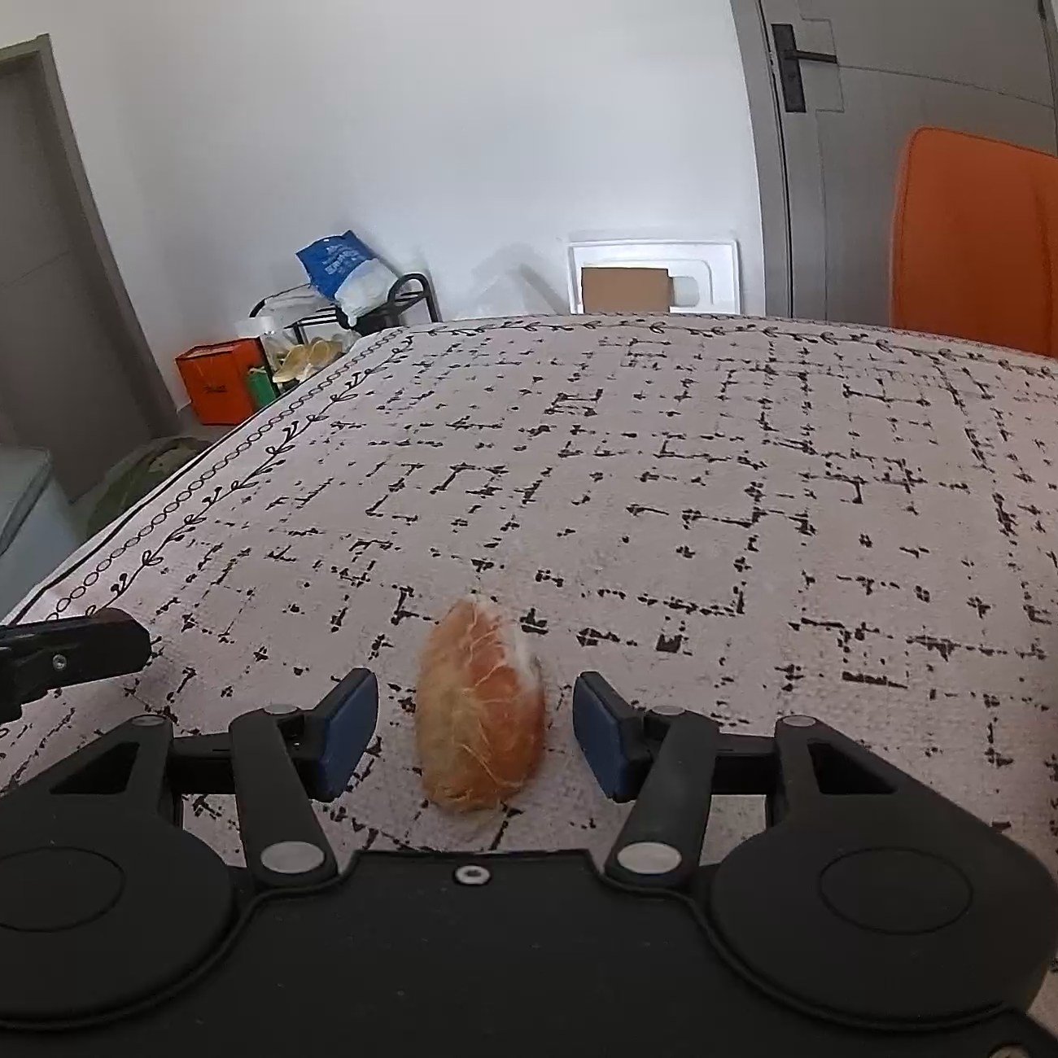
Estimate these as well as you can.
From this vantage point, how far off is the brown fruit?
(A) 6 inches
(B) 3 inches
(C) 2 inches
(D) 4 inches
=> A
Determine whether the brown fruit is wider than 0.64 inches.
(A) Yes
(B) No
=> A
